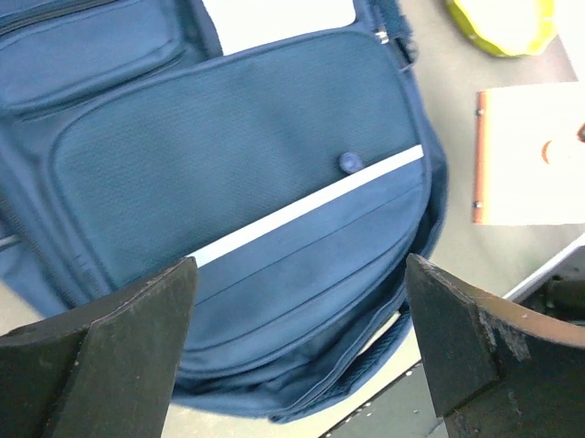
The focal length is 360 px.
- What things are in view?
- Navy bag, tan rectangular item, yellow rounded object, white item, gripper fingers
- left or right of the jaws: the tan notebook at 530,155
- Right.
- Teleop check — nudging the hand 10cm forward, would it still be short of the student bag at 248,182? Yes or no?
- No.
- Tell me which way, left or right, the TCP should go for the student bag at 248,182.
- Left.
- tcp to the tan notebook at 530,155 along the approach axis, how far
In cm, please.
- 12.8cm.
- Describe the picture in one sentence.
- Two dark gripper fingers frame a navy fabric bag lying on a pale surface, with a light tan rectangular item and a rounded yellow object to the right.
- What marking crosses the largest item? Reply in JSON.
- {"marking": "stripe", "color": "white"}
